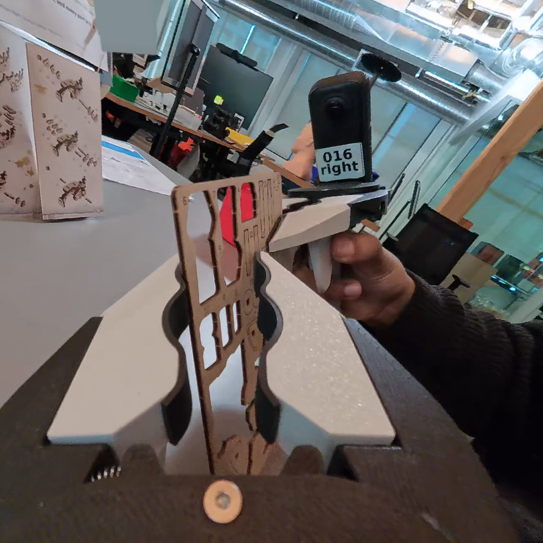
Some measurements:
<question>Which is more close to camera, the grey table seen at column 10, row 272 or the spot at pixel column 426, row 25? Tell me briefly.</question>
<answer>That's the grey table seen at column 10, row 272.</answer>
<question>Tell me how far into the scene the spot at pixel column 228, row 162 sits, measured from the camera. Measure in inches. No need to be exact. Tell me briefly.</question>
<answer>Roughly 152in from the viewpoint.</answer>
<question>Checking: how far is the spot at pixel column 376, row 288 from my camera right now? Measure in inches. No need to be exact. Tell me briefly.</question>
<answer>I'd say 11in.</answer>
